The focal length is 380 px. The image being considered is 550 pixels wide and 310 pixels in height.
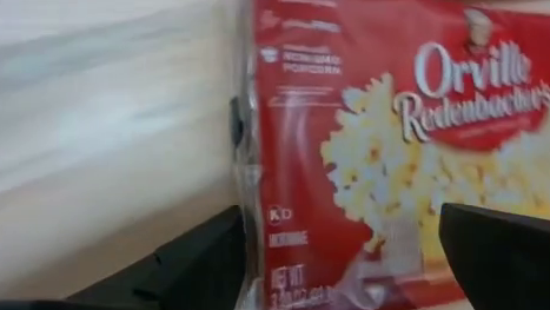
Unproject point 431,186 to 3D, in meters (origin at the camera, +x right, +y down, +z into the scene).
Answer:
(0.049, 0.010, 0.114)

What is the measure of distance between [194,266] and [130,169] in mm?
40

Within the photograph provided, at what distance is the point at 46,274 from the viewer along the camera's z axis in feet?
0.315

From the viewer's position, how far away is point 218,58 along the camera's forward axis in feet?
0.380

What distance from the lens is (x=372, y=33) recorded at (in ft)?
0.367

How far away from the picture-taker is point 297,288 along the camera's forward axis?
0.098 m

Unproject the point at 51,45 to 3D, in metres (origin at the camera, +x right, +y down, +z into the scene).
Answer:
(-0.056, -0.027, 0.100)

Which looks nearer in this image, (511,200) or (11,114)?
(11,114)

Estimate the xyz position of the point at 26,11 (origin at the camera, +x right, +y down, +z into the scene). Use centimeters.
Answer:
(-6.1, -3.5, 9.9)

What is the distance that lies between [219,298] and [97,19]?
78 mm

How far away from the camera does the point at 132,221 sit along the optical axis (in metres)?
0.104

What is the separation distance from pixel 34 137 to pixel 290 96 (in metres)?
0.064

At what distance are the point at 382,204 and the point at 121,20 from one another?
0.088 metres

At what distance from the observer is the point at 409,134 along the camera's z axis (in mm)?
113

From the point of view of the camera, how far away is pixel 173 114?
0.361ft

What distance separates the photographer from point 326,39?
0.107 metres

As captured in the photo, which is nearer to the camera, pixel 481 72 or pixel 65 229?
pixel 65 229

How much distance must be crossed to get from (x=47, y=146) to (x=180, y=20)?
0.160 ft

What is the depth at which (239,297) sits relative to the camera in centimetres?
11.1
